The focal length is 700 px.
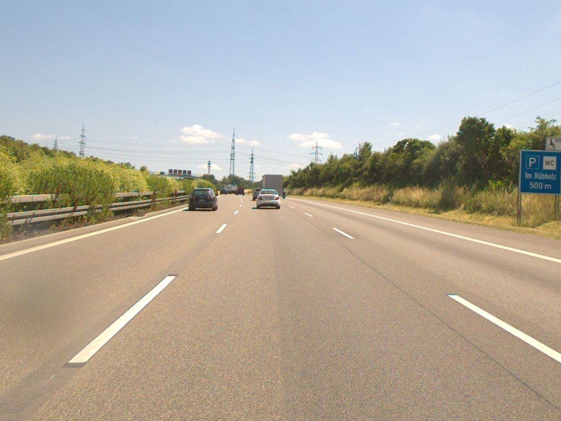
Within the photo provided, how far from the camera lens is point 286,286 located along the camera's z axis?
437 inches

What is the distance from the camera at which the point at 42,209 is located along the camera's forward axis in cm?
2147

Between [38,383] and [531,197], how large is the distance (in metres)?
33.9

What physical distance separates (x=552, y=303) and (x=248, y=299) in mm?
4274

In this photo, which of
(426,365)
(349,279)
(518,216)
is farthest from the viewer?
(518,216)

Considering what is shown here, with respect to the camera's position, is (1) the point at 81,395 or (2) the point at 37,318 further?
(2) the point at 37,318

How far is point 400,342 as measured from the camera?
7084 mm

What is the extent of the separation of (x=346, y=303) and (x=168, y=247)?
9387 mm

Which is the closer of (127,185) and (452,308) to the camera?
(452,308)

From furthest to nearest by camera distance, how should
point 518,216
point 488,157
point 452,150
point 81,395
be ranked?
point 452,150
point 488,157
point 518,216
point 81,395

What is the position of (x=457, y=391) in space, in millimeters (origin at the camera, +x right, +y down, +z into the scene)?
(1380, 1342, 5491)

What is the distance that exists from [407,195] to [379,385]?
61.4 metres

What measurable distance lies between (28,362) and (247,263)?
8386 millimetres

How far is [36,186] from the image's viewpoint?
20.7 metres

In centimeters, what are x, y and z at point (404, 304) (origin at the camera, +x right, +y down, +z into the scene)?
(168, 121, 953)

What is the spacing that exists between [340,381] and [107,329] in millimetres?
3088

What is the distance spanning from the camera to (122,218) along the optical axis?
1203 inches

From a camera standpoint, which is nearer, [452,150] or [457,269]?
[457,269]

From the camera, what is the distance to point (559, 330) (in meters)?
7.83

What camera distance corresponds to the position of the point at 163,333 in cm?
750

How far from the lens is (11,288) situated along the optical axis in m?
10.7

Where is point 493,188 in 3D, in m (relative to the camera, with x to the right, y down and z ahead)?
(14.55, -1.42, 47.59)

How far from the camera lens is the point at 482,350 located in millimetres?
6891
